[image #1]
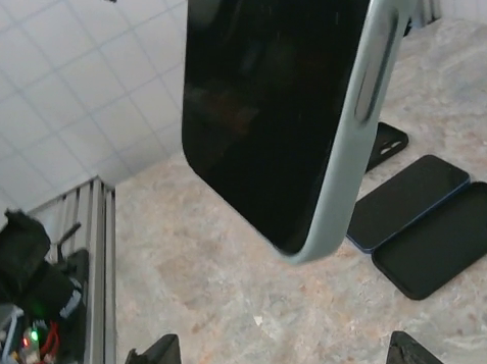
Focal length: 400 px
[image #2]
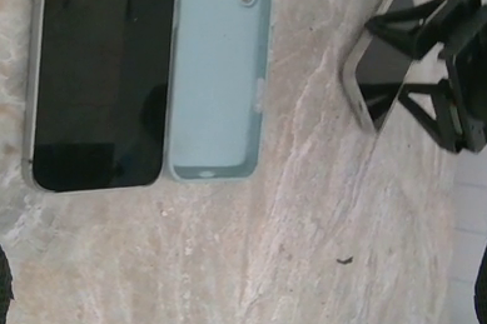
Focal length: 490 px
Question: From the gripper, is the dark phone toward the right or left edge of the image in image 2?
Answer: Right

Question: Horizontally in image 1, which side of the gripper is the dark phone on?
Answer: Right

